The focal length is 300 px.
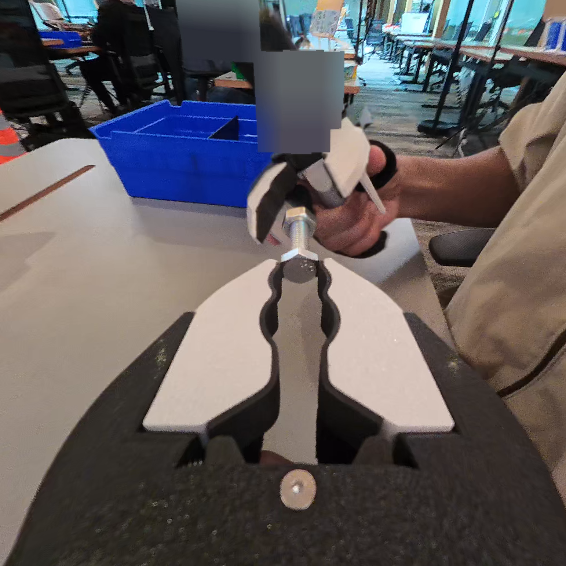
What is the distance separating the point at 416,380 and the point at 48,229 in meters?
0.509

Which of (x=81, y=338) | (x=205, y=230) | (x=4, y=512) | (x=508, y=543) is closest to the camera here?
(x=508, y=543)

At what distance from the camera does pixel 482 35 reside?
13.591ft

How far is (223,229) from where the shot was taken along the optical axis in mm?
420

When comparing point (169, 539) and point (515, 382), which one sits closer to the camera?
point (169, 539)

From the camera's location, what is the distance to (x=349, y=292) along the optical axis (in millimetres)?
102

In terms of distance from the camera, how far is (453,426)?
0.197 feet

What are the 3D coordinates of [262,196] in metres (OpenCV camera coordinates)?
(-0.013, -0.057, 0.196)

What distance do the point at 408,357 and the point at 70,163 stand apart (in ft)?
2.432

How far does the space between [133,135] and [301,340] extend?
0.360m

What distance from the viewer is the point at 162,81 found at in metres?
3.722

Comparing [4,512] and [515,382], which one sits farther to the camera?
[515,382]

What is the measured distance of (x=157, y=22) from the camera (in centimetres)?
187.0

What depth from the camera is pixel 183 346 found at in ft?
0.275

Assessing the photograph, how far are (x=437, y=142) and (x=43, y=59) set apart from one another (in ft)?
11.462

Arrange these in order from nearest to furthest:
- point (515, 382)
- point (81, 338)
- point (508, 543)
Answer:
point (508, 543) → point (515, 382) → point (81, 338)

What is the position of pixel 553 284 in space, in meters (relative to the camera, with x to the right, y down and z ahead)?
(0.208, 0.001, 0.211)

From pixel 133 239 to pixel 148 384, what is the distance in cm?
37.8

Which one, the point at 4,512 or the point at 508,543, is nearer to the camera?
the point at 508,543

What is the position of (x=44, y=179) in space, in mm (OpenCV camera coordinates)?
(-418, -182, 557)

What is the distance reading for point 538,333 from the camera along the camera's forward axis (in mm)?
223

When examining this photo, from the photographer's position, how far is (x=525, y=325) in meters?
0.232

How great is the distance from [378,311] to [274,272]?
4.3 cm
